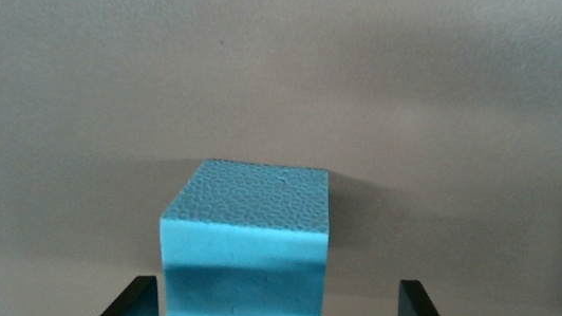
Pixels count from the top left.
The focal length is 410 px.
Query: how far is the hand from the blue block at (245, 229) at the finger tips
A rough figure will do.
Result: approx. 5 cm
